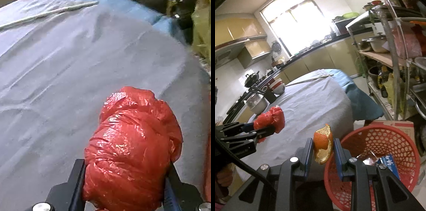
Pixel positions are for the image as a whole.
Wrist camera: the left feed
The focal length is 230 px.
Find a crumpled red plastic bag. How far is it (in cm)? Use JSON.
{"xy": [131, 168], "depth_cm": 9.6}
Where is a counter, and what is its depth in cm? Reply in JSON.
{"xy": [47, 74], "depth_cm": 35.4}
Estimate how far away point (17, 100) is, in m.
0.34
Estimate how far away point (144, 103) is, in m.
0.12
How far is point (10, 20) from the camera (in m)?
0.53
